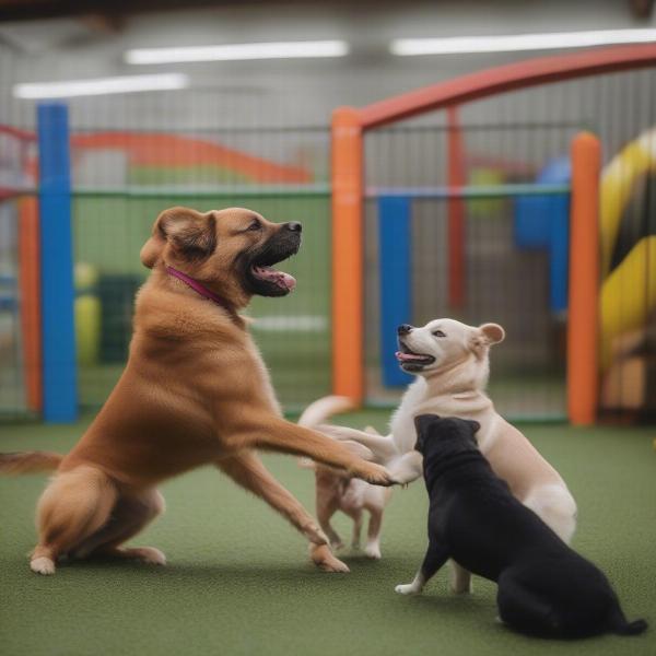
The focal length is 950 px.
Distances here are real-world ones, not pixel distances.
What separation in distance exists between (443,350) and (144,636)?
4.10 ft

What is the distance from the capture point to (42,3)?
1204 centimetres

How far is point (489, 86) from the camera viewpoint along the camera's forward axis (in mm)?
6367

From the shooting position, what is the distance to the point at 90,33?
46.7ft

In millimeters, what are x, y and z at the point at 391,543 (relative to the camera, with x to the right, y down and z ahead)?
(245, 828, 3658)

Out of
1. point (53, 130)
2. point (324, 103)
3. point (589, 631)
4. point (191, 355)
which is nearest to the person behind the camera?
point (589, 631)

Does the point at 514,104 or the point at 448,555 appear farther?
the point at 514,104

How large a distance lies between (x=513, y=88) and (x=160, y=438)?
411 cm

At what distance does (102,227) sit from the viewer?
7070 mm

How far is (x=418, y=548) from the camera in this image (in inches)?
142

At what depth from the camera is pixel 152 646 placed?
8.38ft

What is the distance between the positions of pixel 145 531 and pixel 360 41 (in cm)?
1109

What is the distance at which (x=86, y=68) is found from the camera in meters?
14.1

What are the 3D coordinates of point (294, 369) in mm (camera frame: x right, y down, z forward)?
(-249, 306, 7125)

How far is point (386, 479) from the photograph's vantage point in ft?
9.65

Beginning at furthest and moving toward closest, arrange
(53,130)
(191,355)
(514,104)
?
(514,104), (53,130), (191,355)

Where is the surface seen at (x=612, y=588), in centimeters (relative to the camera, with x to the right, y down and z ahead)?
(82, 75, 275)

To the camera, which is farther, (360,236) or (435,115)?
(435,115)

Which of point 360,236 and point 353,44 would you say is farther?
point 353,44

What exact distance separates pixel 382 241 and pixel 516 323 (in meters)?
1.17

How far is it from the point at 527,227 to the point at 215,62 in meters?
8.33

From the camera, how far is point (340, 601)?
9.61 feet

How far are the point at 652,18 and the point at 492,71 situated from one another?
7.52 m
